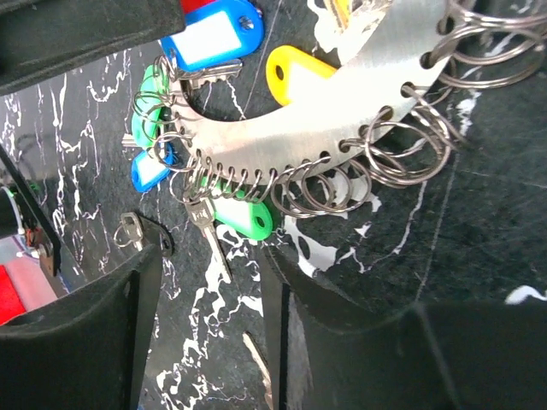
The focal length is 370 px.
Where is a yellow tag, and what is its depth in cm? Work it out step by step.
Location: (296, 70)
Opposite edges: (271, 93), (310, 55)
Apparent span = √((310 - 271)² + (93 - 55)²) = 54 px
Real span ≈ 2.0 cm
Depth = focal length × real span / apparent span = 370 × 2.0 / 54 = 13.7 cm
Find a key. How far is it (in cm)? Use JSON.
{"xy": [201, 213], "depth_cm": 19.6}
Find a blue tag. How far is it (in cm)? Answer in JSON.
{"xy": [220, 38], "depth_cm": 14.4}
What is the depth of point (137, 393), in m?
0.110
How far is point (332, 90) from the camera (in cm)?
11.9
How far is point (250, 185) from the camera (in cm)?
15.5
